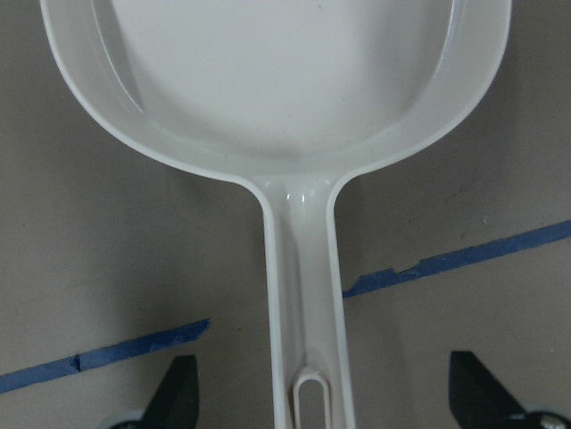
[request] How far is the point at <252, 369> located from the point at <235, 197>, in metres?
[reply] 0.101
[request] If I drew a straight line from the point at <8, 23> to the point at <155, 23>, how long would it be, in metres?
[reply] 0.082
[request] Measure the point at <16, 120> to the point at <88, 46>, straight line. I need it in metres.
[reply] 0.065
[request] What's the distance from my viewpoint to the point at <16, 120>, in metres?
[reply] 0.230
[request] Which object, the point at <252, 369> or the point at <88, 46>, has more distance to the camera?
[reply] point at <252, 369>
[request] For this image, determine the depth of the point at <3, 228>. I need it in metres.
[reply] 0.231
